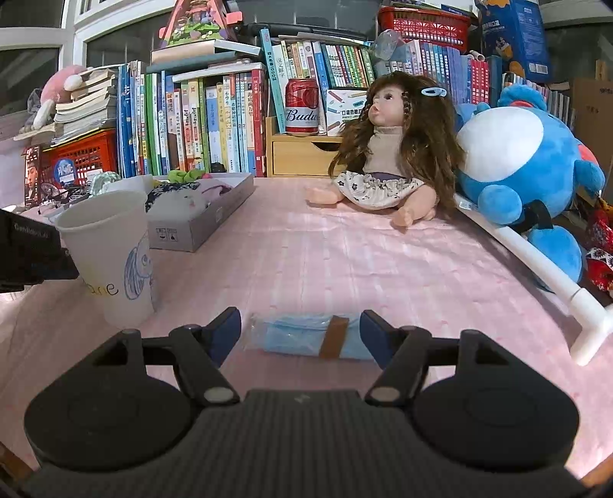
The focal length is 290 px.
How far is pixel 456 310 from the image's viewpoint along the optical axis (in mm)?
206

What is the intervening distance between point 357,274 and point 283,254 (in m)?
0.077

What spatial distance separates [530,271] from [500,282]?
0.060 metres

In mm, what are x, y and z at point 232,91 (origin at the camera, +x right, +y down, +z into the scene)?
(-150, -322, 526)

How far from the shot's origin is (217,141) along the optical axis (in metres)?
0.584

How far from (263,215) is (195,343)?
0.308 metres

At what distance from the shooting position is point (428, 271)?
0.259m

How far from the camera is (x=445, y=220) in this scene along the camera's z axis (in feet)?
1.210

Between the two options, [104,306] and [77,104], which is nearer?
[104,306]

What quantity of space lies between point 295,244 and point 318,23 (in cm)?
72.0

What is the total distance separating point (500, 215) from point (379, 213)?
17.0 cm

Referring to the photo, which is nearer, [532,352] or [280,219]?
[532,352]

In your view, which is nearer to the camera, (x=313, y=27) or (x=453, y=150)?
(x=453, y=150)

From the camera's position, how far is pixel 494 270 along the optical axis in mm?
255

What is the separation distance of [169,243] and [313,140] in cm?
36.2

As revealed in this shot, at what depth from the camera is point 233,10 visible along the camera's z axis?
22.91 inches

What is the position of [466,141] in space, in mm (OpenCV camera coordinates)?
(205, -131, 302)

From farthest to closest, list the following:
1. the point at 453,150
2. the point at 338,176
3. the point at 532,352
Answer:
the point at 338,176 → the point at 453,150 → the point at 532,352

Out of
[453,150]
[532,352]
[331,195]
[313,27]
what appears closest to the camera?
[532,352]

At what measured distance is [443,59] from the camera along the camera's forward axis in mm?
463

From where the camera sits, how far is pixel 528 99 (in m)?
0.281

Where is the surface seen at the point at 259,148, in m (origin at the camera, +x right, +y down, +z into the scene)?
(-0.089, -0.195, 0.554)

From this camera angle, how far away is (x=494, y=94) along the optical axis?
461 mm
